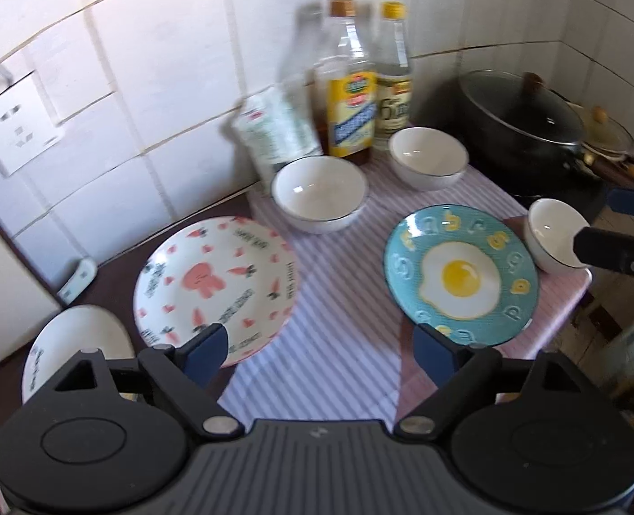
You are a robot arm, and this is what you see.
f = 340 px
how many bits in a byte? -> 8 bits
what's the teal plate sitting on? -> a striped cloth
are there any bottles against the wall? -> yes, two bottles
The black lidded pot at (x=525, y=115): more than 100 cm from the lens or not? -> no
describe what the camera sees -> A kitchen counter by a white tiled wall with plates, white bowls, bottles and lidded cookware, and black gripper parts in the foreground.
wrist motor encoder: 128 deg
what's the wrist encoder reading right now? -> The wrist motor encoder reads 128 degrees.
